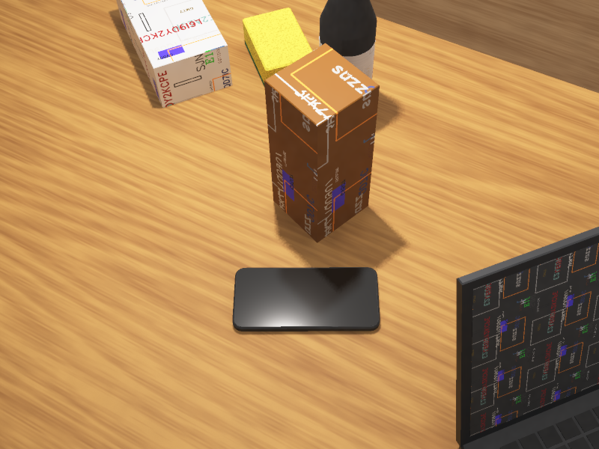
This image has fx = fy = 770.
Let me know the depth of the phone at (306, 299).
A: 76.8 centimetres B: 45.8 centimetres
A
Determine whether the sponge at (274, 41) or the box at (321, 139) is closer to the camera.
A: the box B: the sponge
A
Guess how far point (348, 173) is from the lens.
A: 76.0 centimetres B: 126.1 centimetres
A
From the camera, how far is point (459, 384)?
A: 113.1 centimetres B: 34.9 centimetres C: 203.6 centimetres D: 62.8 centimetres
D
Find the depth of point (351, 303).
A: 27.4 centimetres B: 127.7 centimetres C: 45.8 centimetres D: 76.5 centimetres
D
